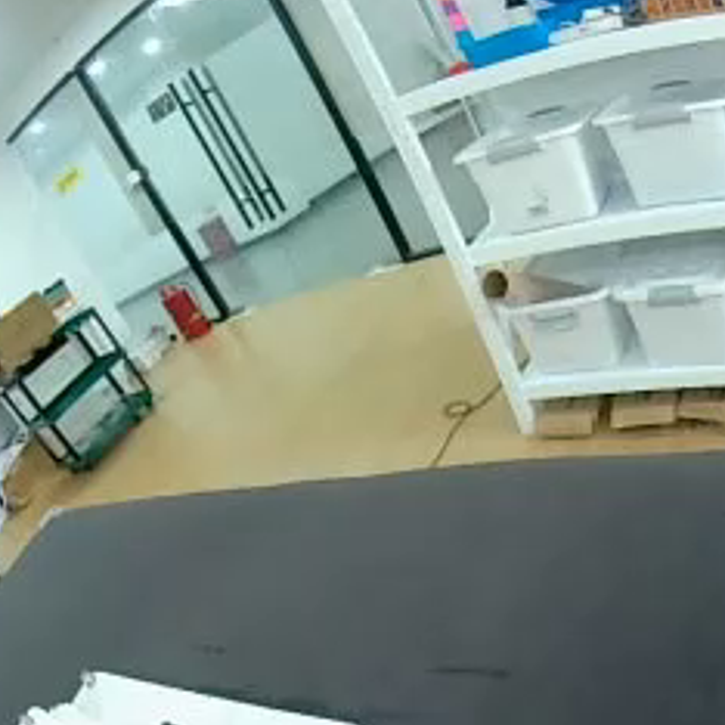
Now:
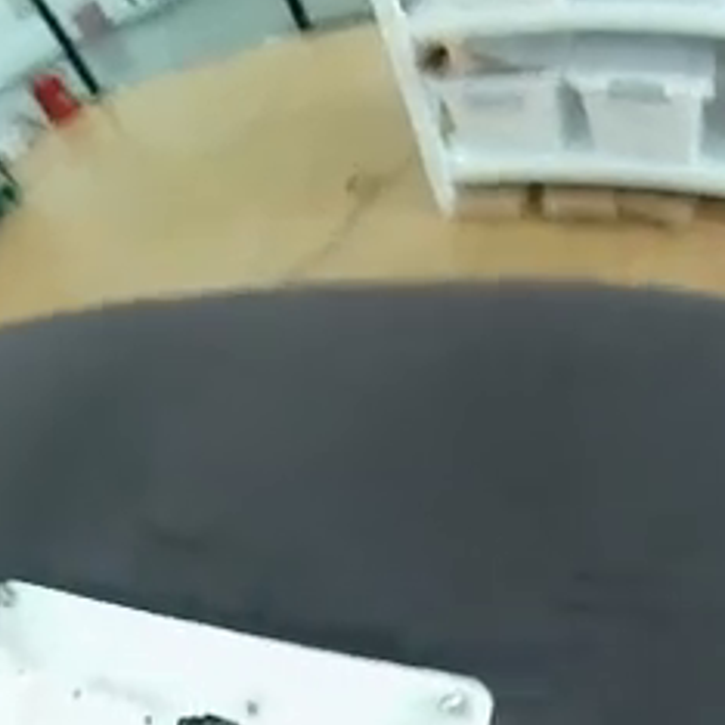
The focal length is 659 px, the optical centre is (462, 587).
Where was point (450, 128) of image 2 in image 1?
[523, 353]
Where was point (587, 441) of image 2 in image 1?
[478, 572]
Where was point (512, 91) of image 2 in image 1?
[569, 310]
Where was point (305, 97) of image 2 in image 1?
[408, 325]
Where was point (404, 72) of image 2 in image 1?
[474, 301]
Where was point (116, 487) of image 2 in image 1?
[181, 616]
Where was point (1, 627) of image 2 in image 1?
[84, 699]
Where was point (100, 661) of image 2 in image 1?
[147, 720]
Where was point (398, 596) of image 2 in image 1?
[336, 678]
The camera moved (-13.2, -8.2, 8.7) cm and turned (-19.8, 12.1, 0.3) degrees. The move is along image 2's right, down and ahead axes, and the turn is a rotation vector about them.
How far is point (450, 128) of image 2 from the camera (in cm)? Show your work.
In image 1: (523, 353)
Lens distortion: too large to triangulate
Depth: about 120.4 cm
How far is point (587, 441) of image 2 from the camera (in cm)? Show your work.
In image 1: (478, 572)
Lens distortion: small
Corrected for the turn = (478, 572) rotated by (19.8, -12.1, -0.3) degrees = (331, 330)
Shift in x = 331 - 587 = -256 px
Pixels from centre = 331 - 462 = -131 px
Depth = (focal length * move right - pixels from centre * move ahead) / shift = (659 * (-13.2) - (-131) * 8.7) / (-256) = (-8698.8 - (-1139.7)) / (-256) = -7559.1 / (-256) = 29.5 cm
